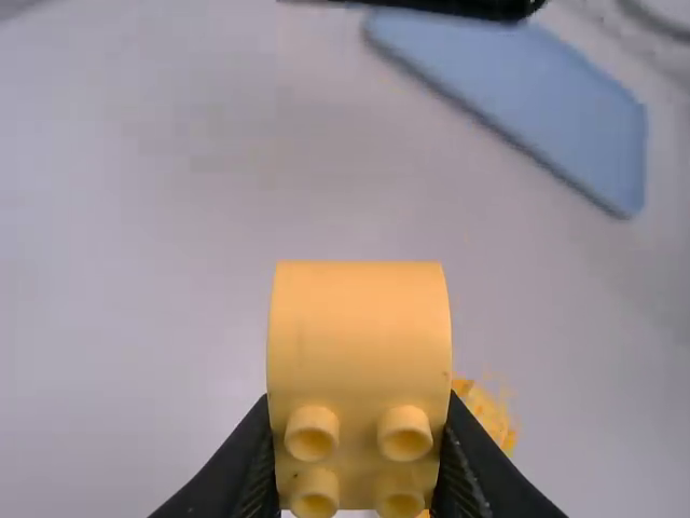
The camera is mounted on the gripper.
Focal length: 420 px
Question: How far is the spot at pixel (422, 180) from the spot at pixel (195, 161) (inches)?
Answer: roughly 7.8in

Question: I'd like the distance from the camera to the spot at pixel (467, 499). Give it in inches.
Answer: Roughly 2.5in.

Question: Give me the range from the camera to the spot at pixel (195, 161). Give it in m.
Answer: Close to 0.314m.

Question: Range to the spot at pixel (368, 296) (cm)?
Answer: Close to 8.2cm.

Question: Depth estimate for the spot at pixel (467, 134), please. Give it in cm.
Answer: It's 45.6cm away.

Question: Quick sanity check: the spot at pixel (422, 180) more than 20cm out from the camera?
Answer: yes

